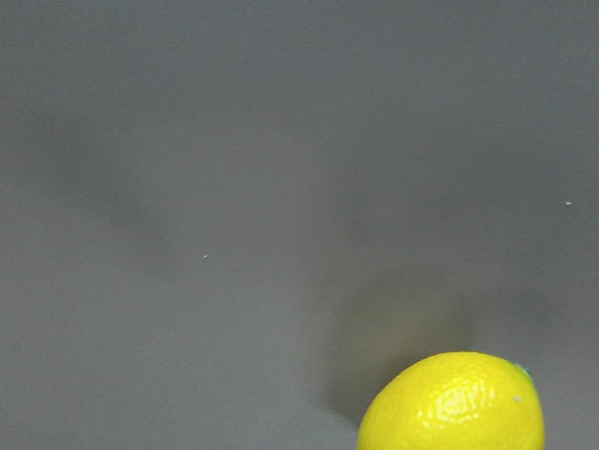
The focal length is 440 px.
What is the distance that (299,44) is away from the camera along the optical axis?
19.5cm

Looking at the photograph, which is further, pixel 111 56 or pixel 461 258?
pixel 461 258

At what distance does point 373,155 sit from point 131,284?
0.414 ft

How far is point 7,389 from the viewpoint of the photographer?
190mm

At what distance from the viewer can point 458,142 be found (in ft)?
0.70

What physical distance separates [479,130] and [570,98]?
0.175ft

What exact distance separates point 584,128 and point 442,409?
6.41 inches

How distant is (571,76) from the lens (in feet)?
0.72

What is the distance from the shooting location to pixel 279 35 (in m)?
0.19

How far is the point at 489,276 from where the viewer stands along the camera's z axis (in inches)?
8.91

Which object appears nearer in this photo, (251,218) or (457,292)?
(251,218)

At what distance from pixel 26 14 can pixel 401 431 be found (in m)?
0.23

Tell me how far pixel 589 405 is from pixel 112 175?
0.28m

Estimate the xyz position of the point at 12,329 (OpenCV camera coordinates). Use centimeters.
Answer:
(-12.4, 4.4, 18.7)

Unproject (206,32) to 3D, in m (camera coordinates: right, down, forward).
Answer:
(-0.040, -0.084, 0.187)

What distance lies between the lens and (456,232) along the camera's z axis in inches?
8.66

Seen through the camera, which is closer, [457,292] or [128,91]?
[128,91]

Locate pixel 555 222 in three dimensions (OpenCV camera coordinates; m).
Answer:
(0.135, -0.003, 0.230)

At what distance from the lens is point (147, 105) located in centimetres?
18.6

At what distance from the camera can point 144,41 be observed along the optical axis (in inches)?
7.20

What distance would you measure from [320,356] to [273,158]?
99 mm
